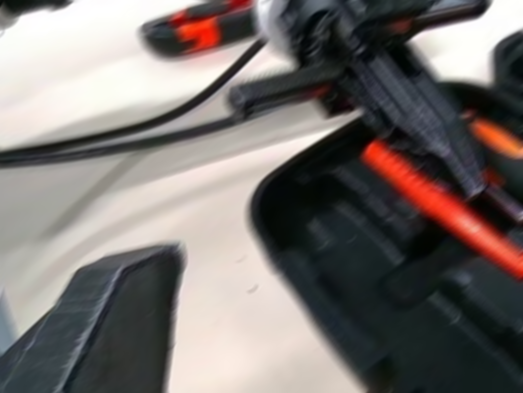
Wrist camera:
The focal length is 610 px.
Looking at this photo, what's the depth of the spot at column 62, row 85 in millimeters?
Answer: 406 millimetres
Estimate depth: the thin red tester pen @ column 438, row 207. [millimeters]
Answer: 247 millimetres
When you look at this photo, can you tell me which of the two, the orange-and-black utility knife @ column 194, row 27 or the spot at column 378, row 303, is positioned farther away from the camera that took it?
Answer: the orange-and-black utility knife @ column 194, row 27
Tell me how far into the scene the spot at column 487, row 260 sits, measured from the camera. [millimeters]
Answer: 229 millimetres
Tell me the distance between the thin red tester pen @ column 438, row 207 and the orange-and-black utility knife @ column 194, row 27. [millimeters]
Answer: 220 millimetres
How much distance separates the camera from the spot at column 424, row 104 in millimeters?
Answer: 244 millimetres
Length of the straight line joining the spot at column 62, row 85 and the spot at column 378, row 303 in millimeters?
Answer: 264 millimetres
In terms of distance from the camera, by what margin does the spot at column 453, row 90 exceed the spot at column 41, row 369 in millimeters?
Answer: 224 millimetres
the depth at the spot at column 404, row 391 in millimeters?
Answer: 194 millimetres
